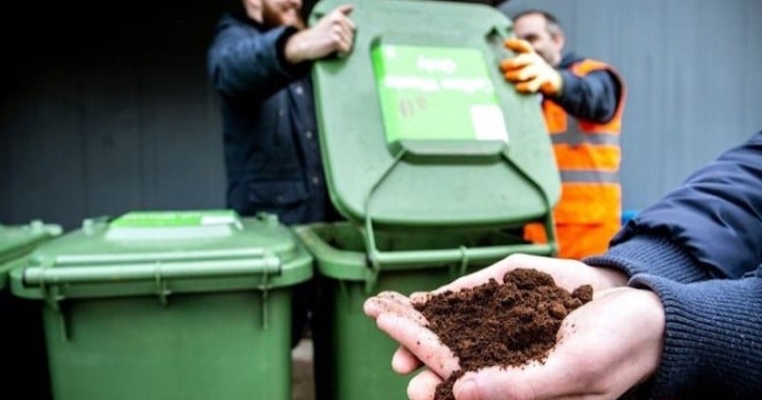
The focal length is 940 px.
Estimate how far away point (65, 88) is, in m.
3.679
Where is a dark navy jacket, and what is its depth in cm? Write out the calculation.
Position in the image: (268, 125)
Opposite edges: (239, 16), (292, 222)
Apparent size = √((292 − 239)² + (222 − 16)²) = 213 px
Actual size ≈ 64.0 cm
Depth = focal length × actual size ÷ apparent size = 940 × 64.0 ÷ 213 = 282.4 cm
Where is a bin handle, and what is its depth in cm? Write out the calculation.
Position in the image: (447, 253)
Opposite edges: (367, 246), (553, 230)
Apparent size = √((553 − 367)² + (246 − 230)²) = 187 px
Actual size ≈ 42.5 cm
Depth = focal length × actual size ÷ apparent size = 940 × 42.5 ÷ 187 = 213.6 cm
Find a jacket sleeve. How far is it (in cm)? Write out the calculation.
Position in the image: (250, 60)
Opposite edges: (207, 54), (308, 69)
Apparent size = √((308 − 207)² + (69 − 54)²) = 102 px
Actual size ≈ 27.2 cm
Depth = focal length × actual size ÷ apparent size = 940 × 27.2 ÷ 102 = 250.7 cm
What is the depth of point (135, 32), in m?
3.687
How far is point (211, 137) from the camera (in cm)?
379.7
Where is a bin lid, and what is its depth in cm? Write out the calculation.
Position in the image: (164, 255)
Opposite edges: (12, 270), (304, 250)
Apparent size = √((304 − 12)² + (270 − 250)²) = 293 px
Actual size ≈ 64.0 cm
Depth = focal length × actual size ÷ apparent size = 940 × 64.0 ÷ 293 = 205.3 cm
